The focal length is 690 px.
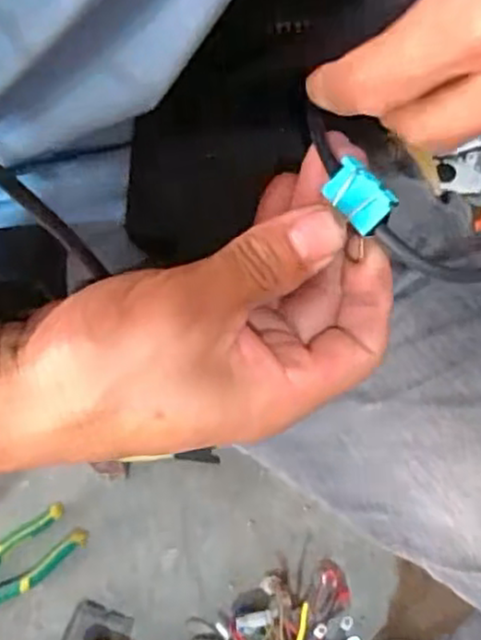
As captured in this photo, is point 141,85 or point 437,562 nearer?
point 141,85

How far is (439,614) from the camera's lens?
26.54 inches

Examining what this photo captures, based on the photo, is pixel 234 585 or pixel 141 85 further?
pixel 234 585

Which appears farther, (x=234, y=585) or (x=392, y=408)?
(x=234, y=585)

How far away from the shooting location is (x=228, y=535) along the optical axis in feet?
2.537

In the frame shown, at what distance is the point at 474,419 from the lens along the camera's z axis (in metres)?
0.302

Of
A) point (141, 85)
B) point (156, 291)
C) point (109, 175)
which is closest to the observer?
point (156, 291)

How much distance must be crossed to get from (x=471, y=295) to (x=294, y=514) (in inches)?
20.02

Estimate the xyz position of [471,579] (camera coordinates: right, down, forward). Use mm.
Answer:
(113, 127, 317)

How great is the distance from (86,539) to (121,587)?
0.067 metres

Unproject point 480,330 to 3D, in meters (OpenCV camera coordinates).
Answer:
(0.112, 0.005, 0.316)

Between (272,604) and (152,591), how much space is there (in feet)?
0.440

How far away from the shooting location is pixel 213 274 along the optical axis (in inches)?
8.54

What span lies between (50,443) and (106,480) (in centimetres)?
60.4

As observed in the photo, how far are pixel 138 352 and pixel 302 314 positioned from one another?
0.225 feet

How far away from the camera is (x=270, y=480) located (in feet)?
2.626

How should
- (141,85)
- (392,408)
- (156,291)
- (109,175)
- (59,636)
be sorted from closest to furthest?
(156,291), (141,85), (109,175), (392,408), (59,636)

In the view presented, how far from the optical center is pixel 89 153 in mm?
291

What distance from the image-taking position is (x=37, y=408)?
8.29 inches

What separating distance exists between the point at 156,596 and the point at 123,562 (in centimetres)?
5.4

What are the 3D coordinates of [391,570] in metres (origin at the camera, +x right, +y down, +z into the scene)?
(0.168, 0.278, 0.726)

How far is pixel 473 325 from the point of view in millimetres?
317

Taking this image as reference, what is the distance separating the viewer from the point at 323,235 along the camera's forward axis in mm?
219
